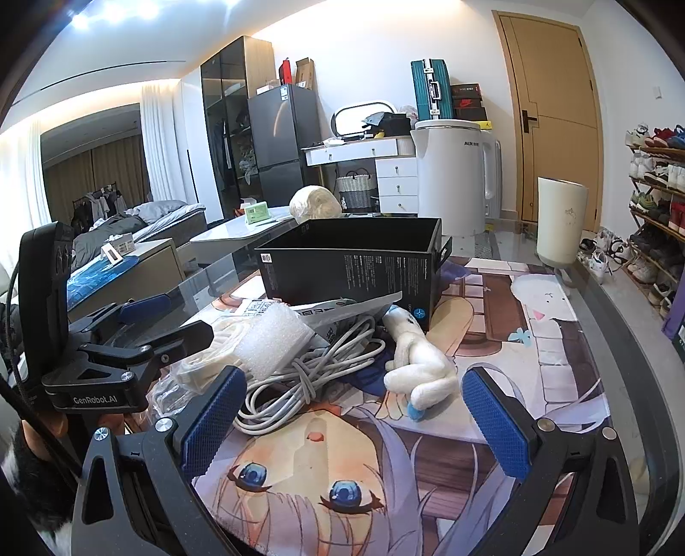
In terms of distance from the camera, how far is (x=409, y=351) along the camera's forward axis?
17.0 centimetres

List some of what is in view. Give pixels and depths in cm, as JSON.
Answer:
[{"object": "plush toy", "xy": [422, 368], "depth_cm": 14.5}]

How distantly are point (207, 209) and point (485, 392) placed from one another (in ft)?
11.879

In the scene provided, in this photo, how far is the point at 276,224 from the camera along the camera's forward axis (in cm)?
111.9

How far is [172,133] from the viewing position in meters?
2.328

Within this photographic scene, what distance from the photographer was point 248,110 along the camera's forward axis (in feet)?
6.904

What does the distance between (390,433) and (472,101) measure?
2.234m

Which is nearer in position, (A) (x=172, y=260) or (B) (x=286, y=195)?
(A) (x=172, y=260)

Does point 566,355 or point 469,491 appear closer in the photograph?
point 469,491

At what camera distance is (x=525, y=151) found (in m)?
1.692

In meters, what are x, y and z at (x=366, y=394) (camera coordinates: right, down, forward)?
(0.008, 0.068, 0.174)

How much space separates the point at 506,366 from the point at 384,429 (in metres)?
0.106

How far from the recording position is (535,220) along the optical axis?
6.488 feet

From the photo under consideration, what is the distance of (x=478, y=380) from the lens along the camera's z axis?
0.094 m

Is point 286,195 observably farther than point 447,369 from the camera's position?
Yes

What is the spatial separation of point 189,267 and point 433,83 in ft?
7.655

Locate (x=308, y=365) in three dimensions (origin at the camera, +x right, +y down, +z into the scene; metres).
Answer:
(-0.032, 0.047, 0.172)

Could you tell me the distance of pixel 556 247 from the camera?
294 mm
